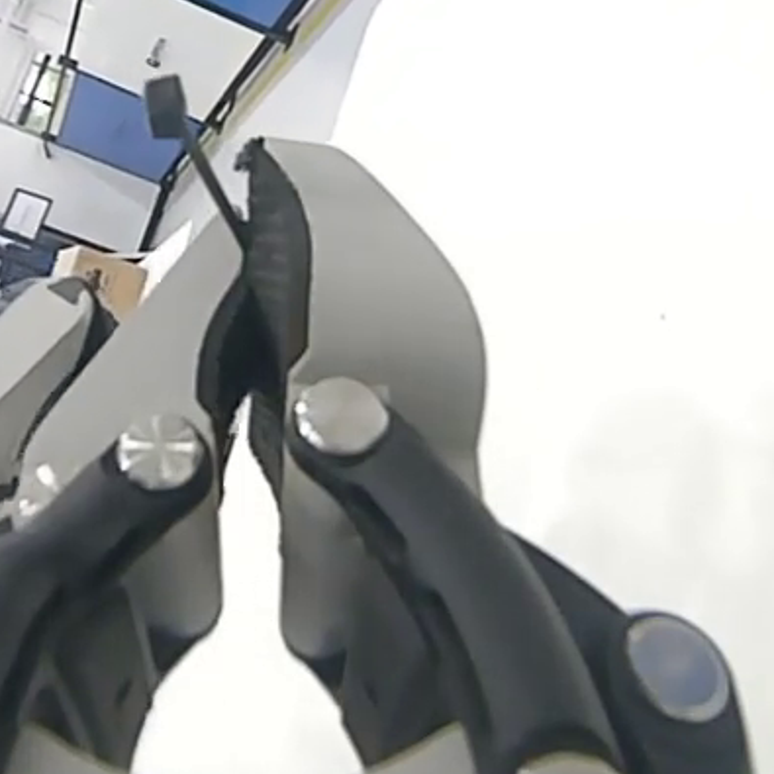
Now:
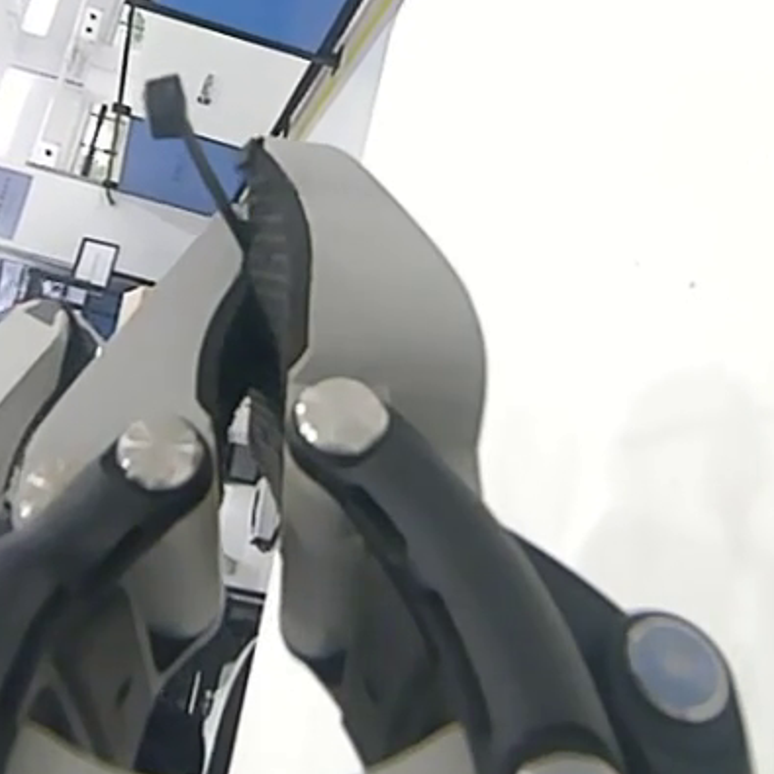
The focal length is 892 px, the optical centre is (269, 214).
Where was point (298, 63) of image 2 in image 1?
[252, 36]
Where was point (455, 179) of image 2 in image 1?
[427, 179]
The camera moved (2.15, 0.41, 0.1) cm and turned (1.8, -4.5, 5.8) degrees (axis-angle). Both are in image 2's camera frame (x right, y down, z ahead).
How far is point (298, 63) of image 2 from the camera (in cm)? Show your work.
Match in image 1: (252, 36)
Lens distortion: small
With the camera's turn undone = (252, 36) rotated by (-1.8, 4.5, -5.8) degrees = (305, 64)
Disparity in x = 305 − 298 = 7 px, too small to triangulate
Estimated depth ≈ 397.4 cm
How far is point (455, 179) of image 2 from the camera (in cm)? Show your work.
Match in image 1: (427, 179)
Lens distortion: small
With the camera's turn undone = (427, 179) rotated by (-1.8, 4.5, -5.8) degrees = (497, 187)
Disparity in x = 497 − 455 = 42 px
Pixels from centre = 497 − 269 = 228 px
Depth = (focal length × move right − pixels from centre × move ahead) / disparity = (892 × 2.15 − 228 × 0.1) / 42 = (1917.8 − 22.8) / 42 = 1895 / 42 = 45.1 cm
